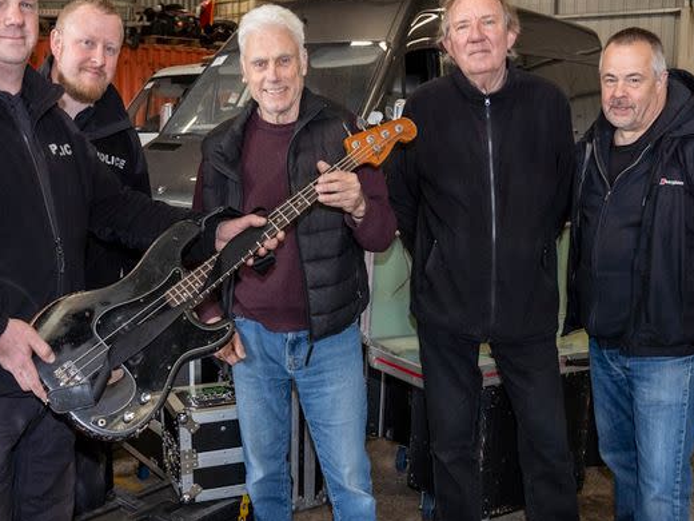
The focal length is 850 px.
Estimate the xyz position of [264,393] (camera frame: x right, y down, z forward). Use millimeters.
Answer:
(-274, 443, 2803)

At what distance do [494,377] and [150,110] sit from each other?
5319 mm

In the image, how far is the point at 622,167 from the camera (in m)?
2.71

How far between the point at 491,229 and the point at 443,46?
0.64m

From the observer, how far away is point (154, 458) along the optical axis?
12.2 ft

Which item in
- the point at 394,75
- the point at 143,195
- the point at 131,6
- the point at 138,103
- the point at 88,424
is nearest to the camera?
the point at 88,424

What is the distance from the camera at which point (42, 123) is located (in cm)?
216

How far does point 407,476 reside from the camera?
155 inches

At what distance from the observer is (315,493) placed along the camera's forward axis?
12.4ft

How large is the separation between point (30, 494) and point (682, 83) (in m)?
2.28

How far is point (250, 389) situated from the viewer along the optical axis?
280 cm

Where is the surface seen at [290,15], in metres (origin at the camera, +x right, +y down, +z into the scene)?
(-0.17, -0.74, 2.59)

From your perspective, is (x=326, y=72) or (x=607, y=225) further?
(x=326, y=72)

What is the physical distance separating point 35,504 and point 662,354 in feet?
6.13

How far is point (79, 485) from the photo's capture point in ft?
10.2

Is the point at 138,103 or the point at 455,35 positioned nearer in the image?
the point at 455,35

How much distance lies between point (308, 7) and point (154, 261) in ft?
14.2

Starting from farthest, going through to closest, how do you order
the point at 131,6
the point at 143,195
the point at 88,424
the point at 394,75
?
the point at 131,6 → the point at 394,75 → the point at 143,195 → the point at 88,424

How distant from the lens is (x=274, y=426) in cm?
284

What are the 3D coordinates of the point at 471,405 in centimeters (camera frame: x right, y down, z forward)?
(43, 50, 295)

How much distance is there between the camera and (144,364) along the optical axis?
226 centimetres

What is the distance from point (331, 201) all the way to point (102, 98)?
1.09m

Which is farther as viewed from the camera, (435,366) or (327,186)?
(435,366)
